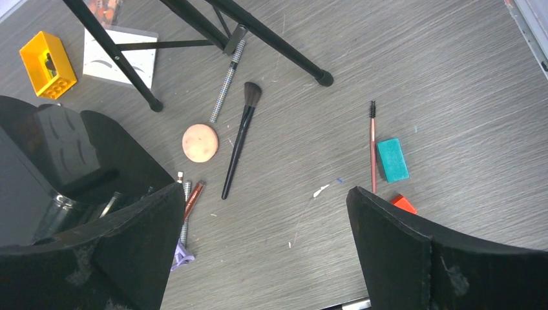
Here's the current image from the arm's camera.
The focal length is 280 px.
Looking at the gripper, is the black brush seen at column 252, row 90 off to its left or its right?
left

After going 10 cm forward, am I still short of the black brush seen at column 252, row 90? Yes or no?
Yes

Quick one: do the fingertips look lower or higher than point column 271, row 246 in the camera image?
Higher

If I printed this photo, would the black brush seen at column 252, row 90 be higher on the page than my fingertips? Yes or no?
Yes

